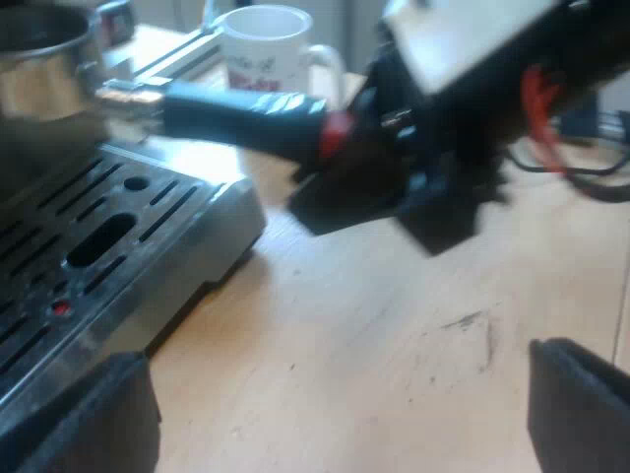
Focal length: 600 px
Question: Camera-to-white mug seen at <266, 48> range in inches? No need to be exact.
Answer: 20 in

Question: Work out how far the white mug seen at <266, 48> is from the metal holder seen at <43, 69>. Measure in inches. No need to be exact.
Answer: 11 in

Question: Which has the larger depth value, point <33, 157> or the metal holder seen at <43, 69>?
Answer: point <33, 157>

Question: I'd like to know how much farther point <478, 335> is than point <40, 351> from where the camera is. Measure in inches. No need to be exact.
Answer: 4 in

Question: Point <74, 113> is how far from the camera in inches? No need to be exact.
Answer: 11 in

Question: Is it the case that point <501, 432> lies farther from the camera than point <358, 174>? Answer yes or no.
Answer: yes

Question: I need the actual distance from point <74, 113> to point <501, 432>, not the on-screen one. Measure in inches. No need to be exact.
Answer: 11 in

